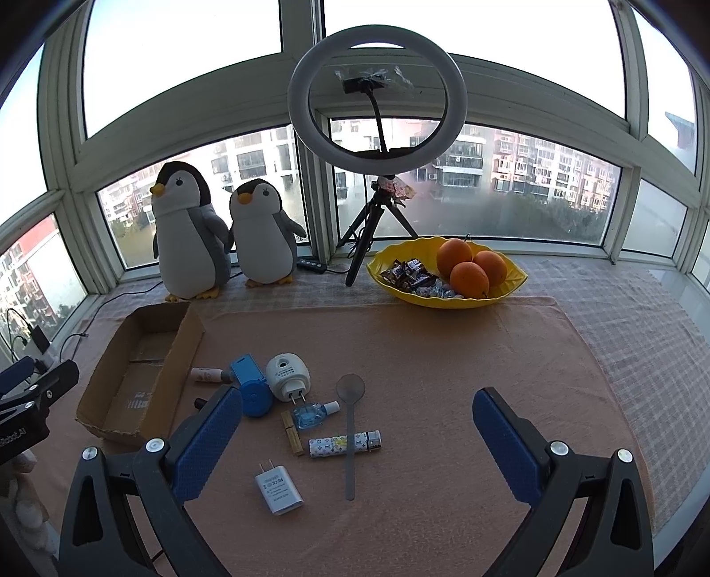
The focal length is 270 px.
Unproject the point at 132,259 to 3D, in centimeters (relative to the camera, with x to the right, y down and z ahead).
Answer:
(-69.0, -15.3, 63.1)

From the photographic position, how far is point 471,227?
61.5cm

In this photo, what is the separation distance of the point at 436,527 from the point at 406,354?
243 millimetres

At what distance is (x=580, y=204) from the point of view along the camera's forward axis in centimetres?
54.9

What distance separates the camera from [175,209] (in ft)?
1.403

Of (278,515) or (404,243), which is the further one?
(404,243)

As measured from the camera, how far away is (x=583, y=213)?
565mm

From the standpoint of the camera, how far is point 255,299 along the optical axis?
51.6 cm

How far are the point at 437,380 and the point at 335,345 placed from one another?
0.521 ft

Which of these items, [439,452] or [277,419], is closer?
[439,452]

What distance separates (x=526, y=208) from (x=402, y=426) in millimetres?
612

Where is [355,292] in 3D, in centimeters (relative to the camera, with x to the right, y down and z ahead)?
(-0.2, -3.2, 51.7)

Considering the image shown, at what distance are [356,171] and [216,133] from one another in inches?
12.08

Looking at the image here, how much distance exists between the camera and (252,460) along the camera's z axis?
274 mm

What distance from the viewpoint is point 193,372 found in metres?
0.353

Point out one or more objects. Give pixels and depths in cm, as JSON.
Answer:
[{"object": "empty cardboard box", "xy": [142, 377], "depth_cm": 35.8}, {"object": "blue stand", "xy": [251, 386], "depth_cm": 33.2}, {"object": "yellow bowl", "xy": [448, 302], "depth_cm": 40.5}, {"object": "white charger plug", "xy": [278, 487], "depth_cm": 23.2}, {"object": "small blue bottle", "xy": [311, 414], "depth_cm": 31.0}, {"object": "patterned lighter", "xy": [341, 444], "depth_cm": 28.3}]

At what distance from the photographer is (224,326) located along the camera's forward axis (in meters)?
0.455

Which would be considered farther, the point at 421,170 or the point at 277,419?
the point at 421,170
